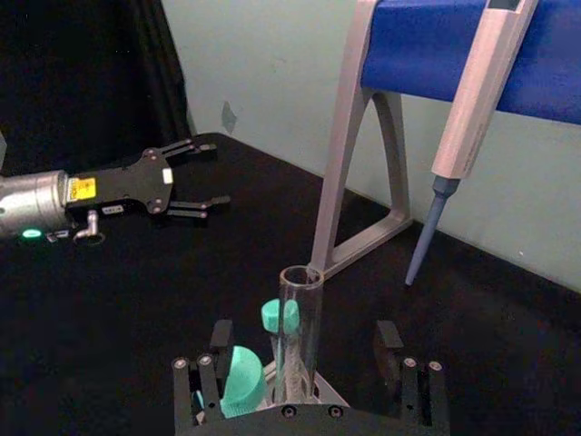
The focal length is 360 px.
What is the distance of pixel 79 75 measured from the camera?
80.4cm

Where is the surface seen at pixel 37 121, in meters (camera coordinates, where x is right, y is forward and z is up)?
(-0.555, 0.783, 0.215)

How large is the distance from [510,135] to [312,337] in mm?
323

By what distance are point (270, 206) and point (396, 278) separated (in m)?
0.230

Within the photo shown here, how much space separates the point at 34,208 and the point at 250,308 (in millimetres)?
220

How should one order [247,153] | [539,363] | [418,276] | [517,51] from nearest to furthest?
1. [517,51]
2. [539,363]
3. [418,276]
4. [247,153]

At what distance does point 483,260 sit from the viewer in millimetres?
410

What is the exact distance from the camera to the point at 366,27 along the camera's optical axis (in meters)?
0.300

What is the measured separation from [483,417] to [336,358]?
0.120 m

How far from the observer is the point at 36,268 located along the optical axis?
46.4 cm

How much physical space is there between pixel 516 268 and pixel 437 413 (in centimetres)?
34.4

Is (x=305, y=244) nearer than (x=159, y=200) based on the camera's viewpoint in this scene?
No

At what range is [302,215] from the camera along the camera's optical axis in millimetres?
524

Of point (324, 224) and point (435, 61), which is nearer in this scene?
point (435, 61)

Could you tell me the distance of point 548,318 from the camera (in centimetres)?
33.5

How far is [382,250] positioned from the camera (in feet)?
1.452

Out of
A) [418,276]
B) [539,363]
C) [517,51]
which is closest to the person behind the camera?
[517,51]

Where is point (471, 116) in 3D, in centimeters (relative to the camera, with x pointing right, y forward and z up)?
(11.4, 22.2, 6.4)

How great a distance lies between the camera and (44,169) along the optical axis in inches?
32.42

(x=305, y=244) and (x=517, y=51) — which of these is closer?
(x=517, y=51)

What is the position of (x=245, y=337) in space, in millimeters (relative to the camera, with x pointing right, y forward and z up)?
(-42, 347, -116)

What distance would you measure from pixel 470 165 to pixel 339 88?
0.472ft

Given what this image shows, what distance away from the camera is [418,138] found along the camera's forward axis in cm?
44.1
